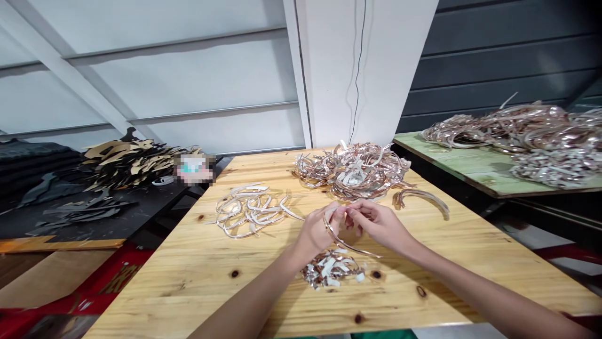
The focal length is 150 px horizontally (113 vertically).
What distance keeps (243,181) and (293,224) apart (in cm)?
33.8

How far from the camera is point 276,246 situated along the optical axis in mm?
335

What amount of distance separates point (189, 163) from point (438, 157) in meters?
1.05

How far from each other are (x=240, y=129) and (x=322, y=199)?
2.746ft

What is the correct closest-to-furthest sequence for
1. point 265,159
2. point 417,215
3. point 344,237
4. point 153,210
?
point 344,237 → point 417,215 → point 153,210 → point 265,159

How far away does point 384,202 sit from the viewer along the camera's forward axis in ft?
1.37

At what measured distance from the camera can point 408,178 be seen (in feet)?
1.66

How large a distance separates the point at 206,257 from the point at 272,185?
0.30 metres

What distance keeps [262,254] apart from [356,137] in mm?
780

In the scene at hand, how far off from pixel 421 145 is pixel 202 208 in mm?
948

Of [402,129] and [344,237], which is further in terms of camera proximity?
[402,129]

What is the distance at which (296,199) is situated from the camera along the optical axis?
0.47 meters

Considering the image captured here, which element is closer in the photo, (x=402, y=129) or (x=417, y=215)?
(x=417, y=215)

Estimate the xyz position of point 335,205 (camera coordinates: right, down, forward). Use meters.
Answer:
(0.062, 0.090, 0.283)

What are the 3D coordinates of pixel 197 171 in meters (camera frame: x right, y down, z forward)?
(-0.468, 0.008, 0.660)

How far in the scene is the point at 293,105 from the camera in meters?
0.68

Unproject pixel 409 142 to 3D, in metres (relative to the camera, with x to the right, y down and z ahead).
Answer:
(0.524, -0.177, 0.724)

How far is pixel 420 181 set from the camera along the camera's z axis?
19.11 inches

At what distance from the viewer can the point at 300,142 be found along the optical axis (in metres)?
0.83

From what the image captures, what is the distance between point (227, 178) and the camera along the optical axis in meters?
0.64

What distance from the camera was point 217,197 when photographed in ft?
1.69

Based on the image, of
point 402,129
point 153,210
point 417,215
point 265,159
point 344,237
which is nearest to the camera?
point 344,237
